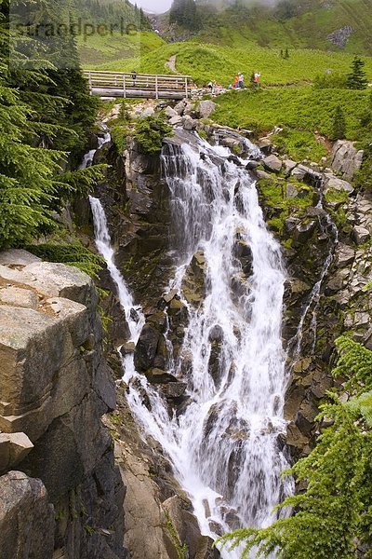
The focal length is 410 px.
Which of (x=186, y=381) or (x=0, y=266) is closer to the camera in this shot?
(x=0, y=266)

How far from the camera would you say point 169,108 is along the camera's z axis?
32.6 meters

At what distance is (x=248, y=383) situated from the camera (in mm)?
19672

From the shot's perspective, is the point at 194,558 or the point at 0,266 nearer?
the point at 0,266

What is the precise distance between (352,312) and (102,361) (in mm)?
13390

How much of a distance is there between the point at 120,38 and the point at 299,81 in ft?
143

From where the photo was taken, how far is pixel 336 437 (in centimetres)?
546

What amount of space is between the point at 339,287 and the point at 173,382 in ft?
30.4

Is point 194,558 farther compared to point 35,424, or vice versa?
point 194,558

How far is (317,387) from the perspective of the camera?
18156 millimetres

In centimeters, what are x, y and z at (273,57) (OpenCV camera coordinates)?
(1190, -3003, 5541)

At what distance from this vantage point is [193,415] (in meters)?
18.8

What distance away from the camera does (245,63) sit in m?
50.1

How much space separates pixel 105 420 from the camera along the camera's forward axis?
15.7 metres

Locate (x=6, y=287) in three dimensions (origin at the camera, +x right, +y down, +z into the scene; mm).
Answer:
(-3343, 147, 7602)

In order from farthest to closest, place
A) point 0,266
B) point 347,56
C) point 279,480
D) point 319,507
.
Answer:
point 347,56
point 279,480
point 0,266
point 319,507

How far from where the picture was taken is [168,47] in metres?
51.6

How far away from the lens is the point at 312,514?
5262mm

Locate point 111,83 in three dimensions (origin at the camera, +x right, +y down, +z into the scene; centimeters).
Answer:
(-648, -1695, 3544)

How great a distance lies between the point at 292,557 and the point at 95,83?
37.3 metres

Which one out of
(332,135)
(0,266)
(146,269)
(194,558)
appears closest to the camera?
(0,266)

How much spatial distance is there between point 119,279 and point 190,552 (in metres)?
13.0

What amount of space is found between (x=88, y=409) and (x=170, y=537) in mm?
7078
